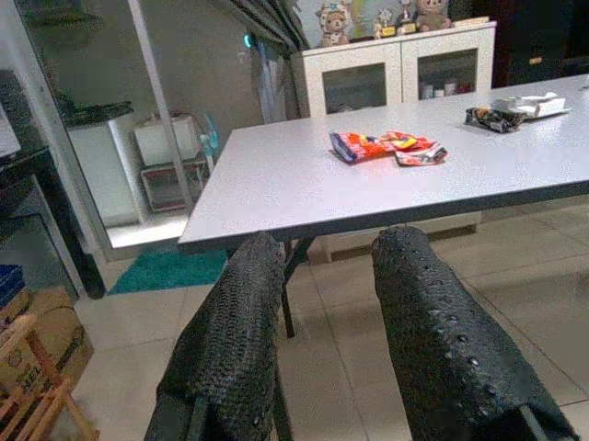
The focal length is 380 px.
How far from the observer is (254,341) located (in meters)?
0.064

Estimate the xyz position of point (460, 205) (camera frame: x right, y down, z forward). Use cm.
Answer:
(18.3, -1.4, 41.7)

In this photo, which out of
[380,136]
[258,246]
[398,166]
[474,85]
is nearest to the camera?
[258,246]

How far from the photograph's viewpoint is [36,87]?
147.8cm

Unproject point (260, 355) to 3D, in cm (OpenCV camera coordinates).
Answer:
(-0.6, 2.3, 6.3)

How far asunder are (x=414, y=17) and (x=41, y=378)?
1763 millimetres

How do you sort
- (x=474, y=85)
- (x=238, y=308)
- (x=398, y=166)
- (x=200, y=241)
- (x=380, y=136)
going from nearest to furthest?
(x=238, y=308) → (x=200, y=241) → (x=398, y=166) → (x=380, y=136) → (x=474, y=85)

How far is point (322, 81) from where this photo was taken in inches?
51.37

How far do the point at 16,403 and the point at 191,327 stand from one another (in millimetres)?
1071

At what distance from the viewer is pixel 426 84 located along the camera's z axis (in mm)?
1423

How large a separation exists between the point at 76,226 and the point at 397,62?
1.346 meters

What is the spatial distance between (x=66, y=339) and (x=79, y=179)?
0.785m

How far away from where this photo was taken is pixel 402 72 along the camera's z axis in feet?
4.376

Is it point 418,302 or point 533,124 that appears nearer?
point 418,302

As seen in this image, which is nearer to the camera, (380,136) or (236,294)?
(236,294)

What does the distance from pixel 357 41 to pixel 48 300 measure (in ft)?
4.663

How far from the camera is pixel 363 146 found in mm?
584

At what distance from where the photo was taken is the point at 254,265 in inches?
3.19

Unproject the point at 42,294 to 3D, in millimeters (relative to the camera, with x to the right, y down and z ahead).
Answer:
(-751, 227, 1097)

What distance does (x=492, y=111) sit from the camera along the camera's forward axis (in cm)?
63.5

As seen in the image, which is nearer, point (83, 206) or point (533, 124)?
point (533, 124)

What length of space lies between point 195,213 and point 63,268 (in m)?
1.270

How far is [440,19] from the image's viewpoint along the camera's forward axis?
151.0 cm
